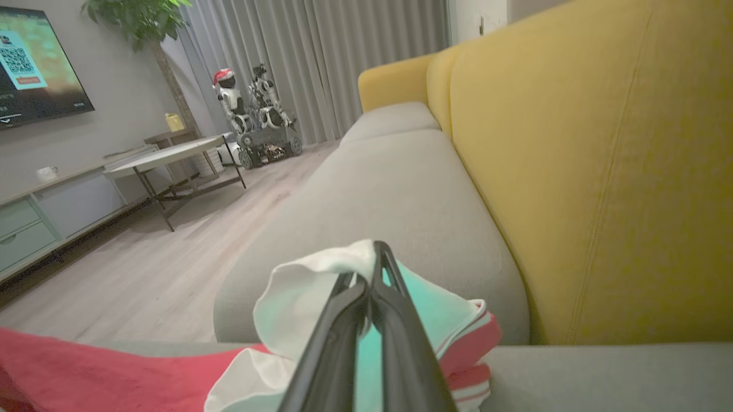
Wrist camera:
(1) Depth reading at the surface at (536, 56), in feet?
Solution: About 1.3 feet.
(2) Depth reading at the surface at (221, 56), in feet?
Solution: About 10.8 feet.
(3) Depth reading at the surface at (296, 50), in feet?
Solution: About 10.4 feet.
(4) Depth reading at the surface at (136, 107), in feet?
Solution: About 8.5 feet.
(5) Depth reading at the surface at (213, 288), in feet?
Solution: About 3.8 feet.
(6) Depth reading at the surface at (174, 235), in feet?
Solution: About 5.9 feet.
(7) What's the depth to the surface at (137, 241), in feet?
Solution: About 6.0 feet.
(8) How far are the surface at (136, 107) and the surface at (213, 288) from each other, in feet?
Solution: About 8.3 feet.
